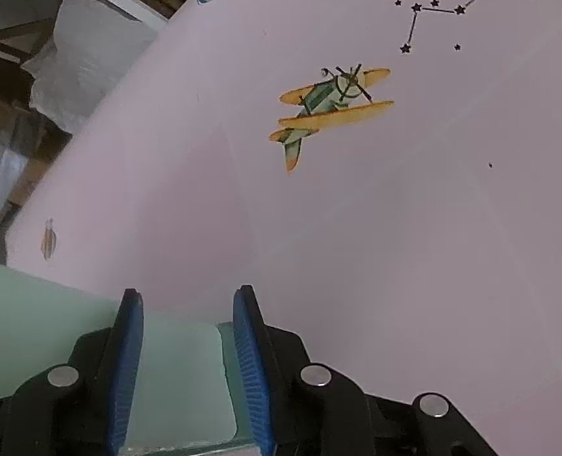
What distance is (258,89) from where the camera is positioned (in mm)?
219

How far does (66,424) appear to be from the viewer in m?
0.062

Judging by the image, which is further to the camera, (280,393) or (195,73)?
(195,73)

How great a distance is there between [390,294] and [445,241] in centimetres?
2.7

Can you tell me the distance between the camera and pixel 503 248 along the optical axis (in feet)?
0.388

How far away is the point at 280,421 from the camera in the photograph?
72 mm

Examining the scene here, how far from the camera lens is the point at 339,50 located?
0.188m

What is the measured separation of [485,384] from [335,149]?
0.375ft

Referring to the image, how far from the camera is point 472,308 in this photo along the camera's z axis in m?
0.120

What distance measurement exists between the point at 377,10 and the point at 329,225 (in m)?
0.112

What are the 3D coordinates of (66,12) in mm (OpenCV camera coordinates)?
(-682, -730, 1057)

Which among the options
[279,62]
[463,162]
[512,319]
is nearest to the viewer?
[512,319]

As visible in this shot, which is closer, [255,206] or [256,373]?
[256,373]

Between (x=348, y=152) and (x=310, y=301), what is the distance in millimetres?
64

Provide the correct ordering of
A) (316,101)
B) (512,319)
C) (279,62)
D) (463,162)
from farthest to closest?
(279,62) > (316,101) > (463,162) > (512,319)

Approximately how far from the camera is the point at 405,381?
126 millimetres

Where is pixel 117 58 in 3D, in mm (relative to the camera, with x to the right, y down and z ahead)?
(-543, -588, 1207)

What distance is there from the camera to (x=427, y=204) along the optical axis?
140 millimetres

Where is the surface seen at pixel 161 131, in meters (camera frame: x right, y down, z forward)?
(-0.085, -0.070, 0.273)

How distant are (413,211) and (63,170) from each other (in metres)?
0.371

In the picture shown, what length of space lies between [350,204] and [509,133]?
7.1cm

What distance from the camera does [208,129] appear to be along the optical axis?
0.237 meters

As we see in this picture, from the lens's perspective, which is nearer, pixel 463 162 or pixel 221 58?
pixel 463 162
